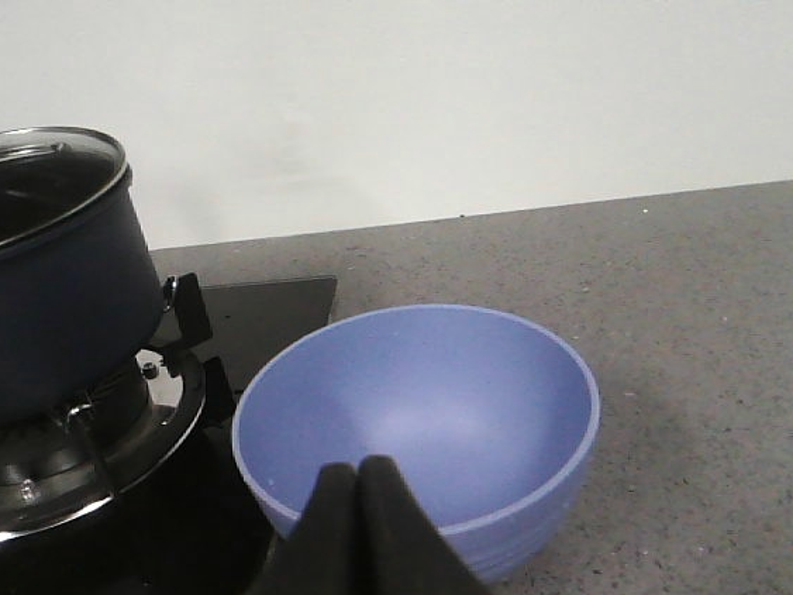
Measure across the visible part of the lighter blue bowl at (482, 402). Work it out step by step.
True span ≈ 14.7 cm
Edges: (246, 390), (584, 467)
Span in pixels = sqrt((584 - 246)^2 + (467 - 390)^2) = 347 px
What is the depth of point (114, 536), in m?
0.34
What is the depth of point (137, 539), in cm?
33.8
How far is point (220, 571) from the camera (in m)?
0.31
